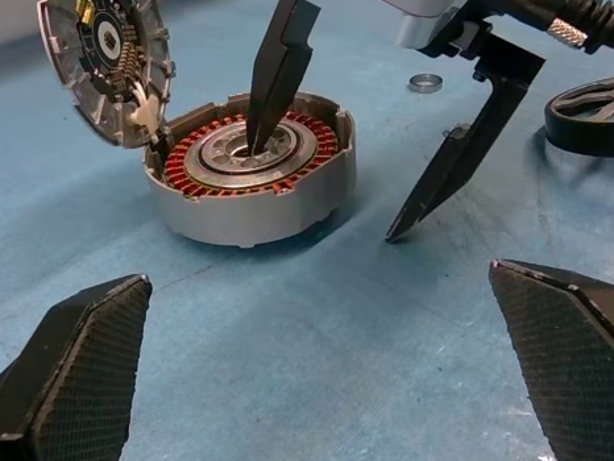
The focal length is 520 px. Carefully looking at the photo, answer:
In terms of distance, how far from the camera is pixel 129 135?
0.206 metres

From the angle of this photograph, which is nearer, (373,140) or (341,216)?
(341,216)

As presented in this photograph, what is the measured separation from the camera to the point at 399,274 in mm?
209

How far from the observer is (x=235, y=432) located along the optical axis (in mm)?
159

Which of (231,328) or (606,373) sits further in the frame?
(231,328)

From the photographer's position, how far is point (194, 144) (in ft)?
0.806

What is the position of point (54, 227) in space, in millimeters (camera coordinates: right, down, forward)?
(-125, -1, 249)

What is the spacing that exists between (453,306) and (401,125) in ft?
0.482

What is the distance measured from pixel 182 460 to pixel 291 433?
3.3 cm

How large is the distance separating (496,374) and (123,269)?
0.501 ft

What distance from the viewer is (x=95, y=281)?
0.712 ft

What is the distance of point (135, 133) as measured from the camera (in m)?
0.209

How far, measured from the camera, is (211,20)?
1.626ft

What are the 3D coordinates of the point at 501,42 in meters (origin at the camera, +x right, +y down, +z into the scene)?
(0.065, -0.063, 0.176)

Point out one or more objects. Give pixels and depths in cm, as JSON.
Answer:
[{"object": "motor housing", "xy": [249, 178], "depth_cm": 21.9}]

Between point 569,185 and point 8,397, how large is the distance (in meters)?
0.253

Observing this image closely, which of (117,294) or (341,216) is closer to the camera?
(117,294)

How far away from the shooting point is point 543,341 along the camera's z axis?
8.9cm
